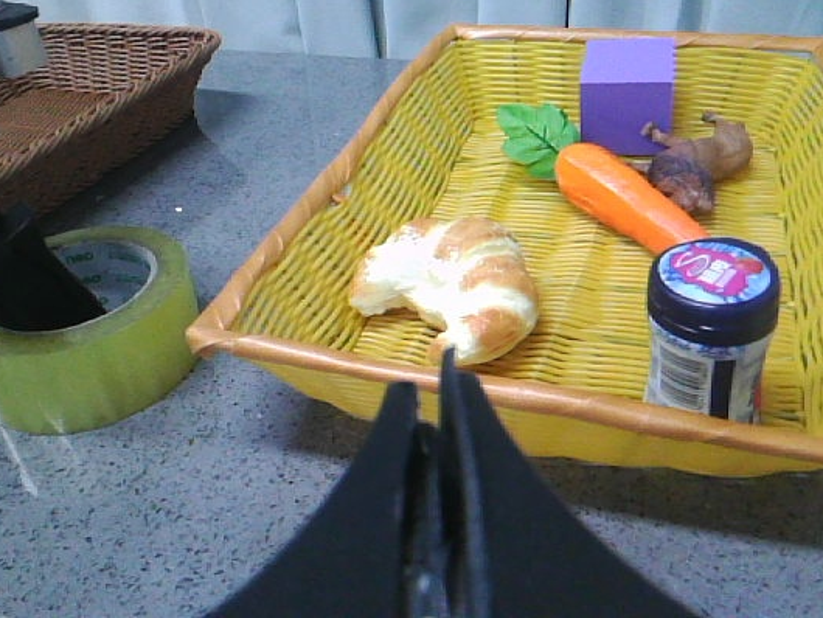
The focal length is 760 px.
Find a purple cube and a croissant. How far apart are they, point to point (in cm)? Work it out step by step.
Purple cube: at (628, 73), depth: about 50.8 cm
Croissant: at (458, 272), depth: about 36.9 cm
Offset in the image plane: about 17.2 cm
Depth offset = 50.8 - 36.9 = 13.9 cm
Straight-line distance = sqrt(offset in the image plane^2 + depth offset^2) = sqrt(17.2^2 + 13.9^2) = 22.1 cm
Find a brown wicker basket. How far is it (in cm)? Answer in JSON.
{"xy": [86, 86], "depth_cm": 71.6}
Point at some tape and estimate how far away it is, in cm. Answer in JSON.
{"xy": [86, 376], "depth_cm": 34.7}
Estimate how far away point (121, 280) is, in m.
0.42
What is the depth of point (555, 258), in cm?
45.0
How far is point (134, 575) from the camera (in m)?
0.29
